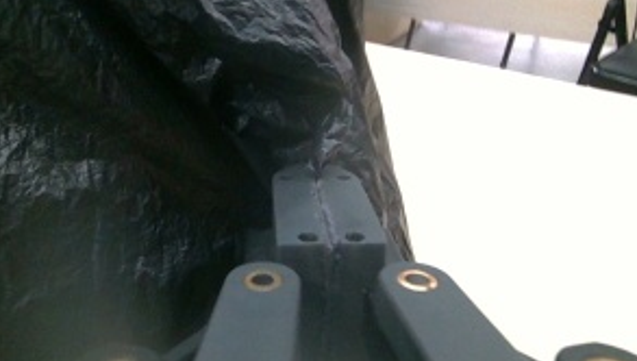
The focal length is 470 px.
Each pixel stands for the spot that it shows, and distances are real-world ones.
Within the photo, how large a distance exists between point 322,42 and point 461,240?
0.279 m

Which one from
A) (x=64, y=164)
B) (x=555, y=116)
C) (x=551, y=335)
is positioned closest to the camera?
(x=64, y=164)

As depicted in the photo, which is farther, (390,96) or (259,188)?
(390,96)

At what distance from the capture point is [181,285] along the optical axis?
3.92 inches

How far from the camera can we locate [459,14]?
175.7cm

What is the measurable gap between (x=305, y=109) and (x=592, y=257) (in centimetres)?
29.2

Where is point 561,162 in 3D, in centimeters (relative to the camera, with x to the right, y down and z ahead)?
(19.7, -1.5, 40.7)

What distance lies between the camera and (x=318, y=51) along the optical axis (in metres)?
0.097

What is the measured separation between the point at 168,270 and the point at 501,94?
472 mm

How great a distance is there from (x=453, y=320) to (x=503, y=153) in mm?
390

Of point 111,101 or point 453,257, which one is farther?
point 453,257

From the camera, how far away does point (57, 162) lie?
0.278 feet

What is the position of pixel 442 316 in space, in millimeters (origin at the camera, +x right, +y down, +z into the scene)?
(16, 18, 64)

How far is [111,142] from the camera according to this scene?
90 millimetres

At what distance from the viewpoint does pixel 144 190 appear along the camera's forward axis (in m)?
0.094

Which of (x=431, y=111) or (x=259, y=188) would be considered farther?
(x=431, y=111)

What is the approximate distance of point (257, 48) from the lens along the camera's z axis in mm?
95

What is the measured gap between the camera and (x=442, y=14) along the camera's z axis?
1.787 meters

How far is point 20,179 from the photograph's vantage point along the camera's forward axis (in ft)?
0.265

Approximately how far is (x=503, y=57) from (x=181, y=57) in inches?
77.96

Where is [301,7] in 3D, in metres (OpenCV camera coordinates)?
(-0.004, -0.035, 0.095)

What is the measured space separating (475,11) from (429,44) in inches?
15.00

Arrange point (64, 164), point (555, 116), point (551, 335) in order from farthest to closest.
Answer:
point (555, 116)
point (551, 335)
point (64, 164)
